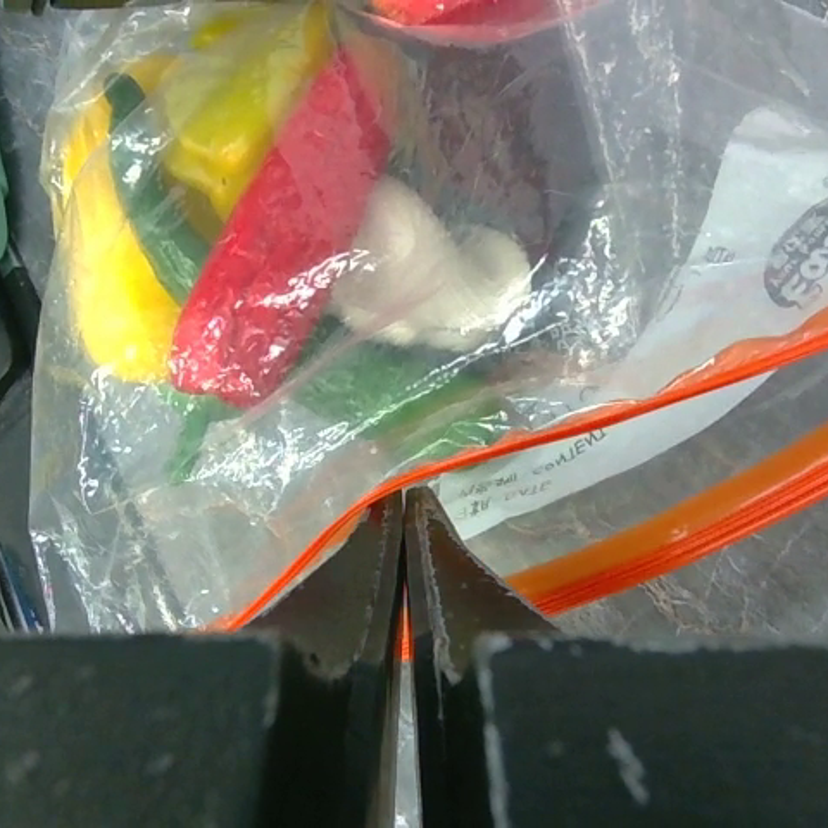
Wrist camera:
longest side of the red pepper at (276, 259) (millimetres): 94
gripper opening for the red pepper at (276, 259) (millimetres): 33
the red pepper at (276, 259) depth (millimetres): 197
